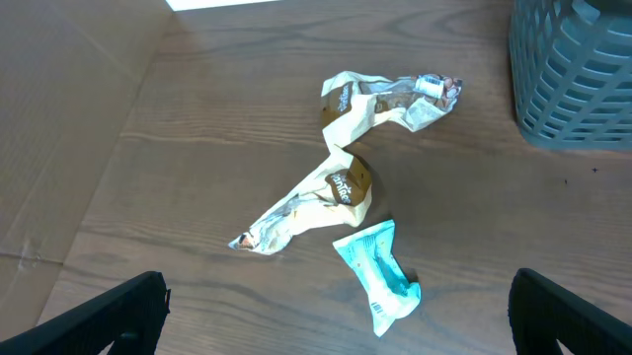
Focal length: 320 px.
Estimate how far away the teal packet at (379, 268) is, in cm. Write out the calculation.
Real size ≈ 11.4 cm
Edges: (362, 230), (403, 317)
Size in pixels = √((403 - 362)² + (317 - 230)²) = 96 px
Distance from the camera = focal length × real size / size in pixels = 320 × 11.4 / 96 = 38.0 cm
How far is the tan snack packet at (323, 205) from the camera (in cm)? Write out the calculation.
Real size ≈ 17.4 cm
Edges: (273, 253), (365, 168)
Size in pixels = √((365 - 273)² + (253 - 168)²) = 125 px
Distance from the camera = focal length × real size / size in pixels = 320 × 17.4 / 125 = 44.5 cm
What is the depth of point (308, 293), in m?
0.439
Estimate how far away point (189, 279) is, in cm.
49.1
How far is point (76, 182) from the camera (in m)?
0.572
